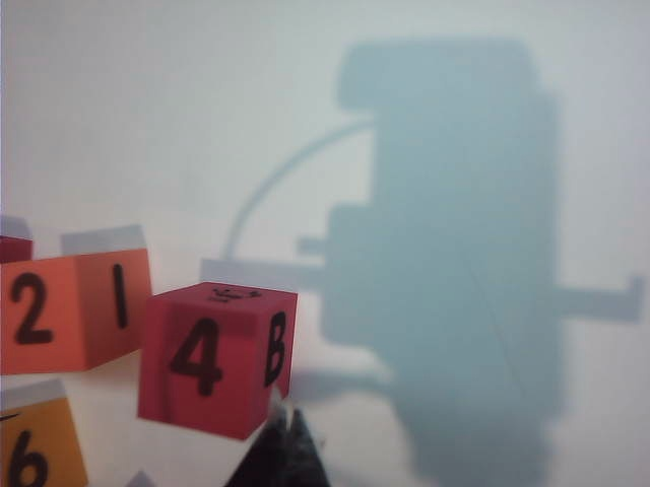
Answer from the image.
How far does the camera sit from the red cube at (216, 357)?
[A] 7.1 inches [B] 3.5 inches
[A]
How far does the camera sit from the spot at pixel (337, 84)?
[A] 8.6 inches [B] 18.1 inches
[A]
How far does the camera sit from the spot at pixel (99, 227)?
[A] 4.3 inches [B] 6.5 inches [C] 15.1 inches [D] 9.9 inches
[D]
